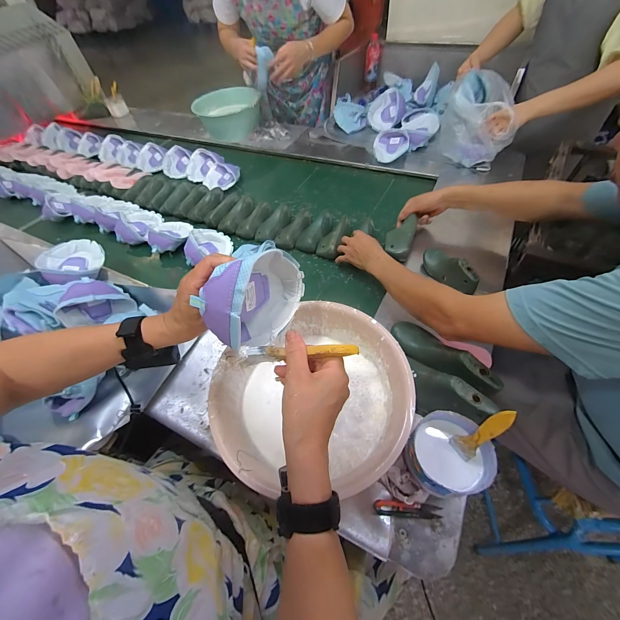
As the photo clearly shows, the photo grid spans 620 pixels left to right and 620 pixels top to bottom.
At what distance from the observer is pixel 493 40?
100.5cm

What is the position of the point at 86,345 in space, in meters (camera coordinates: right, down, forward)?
(-0.275, 0.044, 0.345)

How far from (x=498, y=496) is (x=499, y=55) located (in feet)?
5.701

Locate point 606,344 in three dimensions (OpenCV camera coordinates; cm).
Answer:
(34.8, 4.0, 33.0)

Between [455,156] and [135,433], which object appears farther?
[455,156]

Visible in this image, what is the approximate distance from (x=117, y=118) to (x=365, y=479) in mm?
2225

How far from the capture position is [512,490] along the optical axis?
1026 mm

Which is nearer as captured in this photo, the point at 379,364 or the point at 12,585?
the point at 12,585

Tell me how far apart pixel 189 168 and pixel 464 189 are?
103.6 centimetres

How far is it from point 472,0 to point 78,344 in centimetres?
180.0

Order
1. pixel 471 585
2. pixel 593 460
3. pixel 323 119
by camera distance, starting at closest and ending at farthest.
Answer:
pixel 593 460 < pixel 471 585 < pixel 323 119

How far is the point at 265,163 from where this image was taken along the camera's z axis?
3.992 ft

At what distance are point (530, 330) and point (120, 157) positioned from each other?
167.6 cm

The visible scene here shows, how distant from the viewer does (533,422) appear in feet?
1.818

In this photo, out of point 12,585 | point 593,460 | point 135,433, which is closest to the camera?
point 12,585

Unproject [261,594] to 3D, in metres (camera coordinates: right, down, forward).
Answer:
(-0.064, 0.371, 0.367)

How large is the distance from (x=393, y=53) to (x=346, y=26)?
1.185 ft

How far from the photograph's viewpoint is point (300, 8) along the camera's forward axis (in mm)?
997

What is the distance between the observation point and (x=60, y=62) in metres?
1.534

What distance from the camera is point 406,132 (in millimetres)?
1070

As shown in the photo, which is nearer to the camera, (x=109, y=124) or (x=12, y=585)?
(x=12, y=585)

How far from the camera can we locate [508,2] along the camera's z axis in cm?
109.9

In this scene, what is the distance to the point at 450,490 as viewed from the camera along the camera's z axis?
0.360 meters
